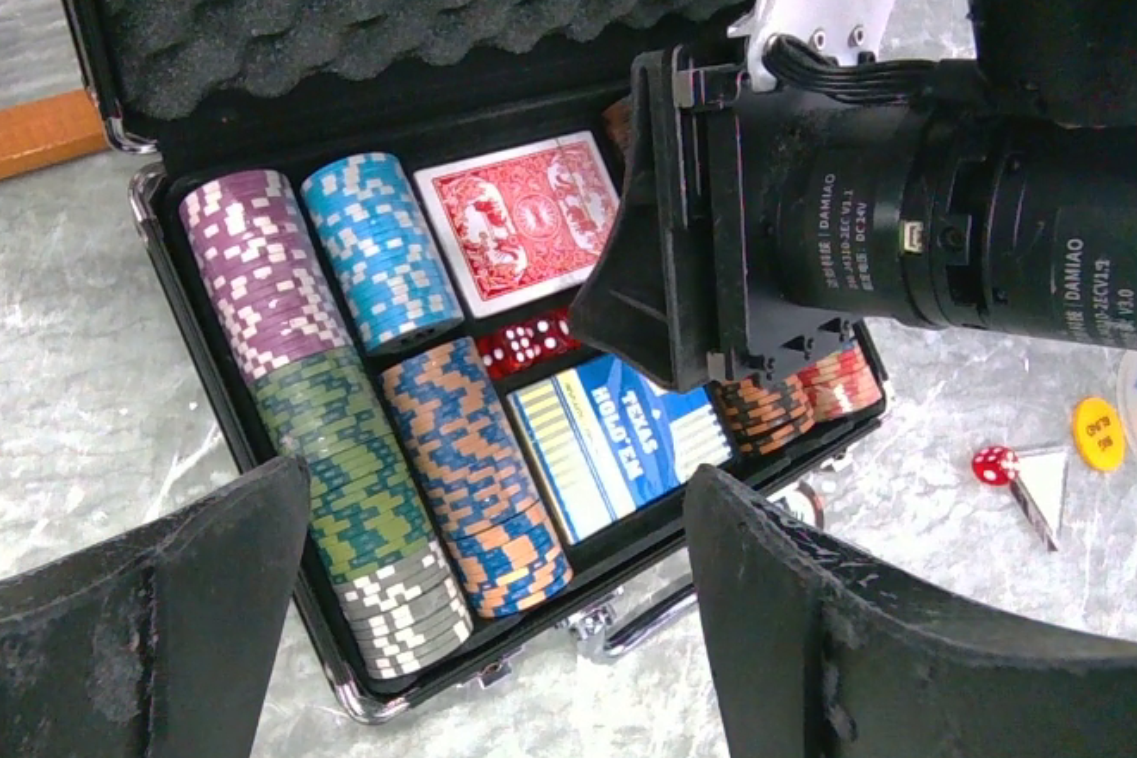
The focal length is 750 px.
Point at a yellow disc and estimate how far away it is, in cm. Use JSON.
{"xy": [1099, 433], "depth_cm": 49.2}
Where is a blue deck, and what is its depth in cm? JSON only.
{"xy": [622, 441], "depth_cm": 31.3}
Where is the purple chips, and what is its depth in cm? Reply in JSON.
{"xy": [252, 269], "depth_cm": 24.7}
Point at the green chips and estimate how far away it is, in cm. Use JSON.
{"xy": [338, 459], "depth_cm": 24.7}
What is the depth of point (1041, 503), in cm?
45.0
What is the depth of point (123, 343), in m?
0.270
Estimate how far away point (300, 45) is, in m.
0.255
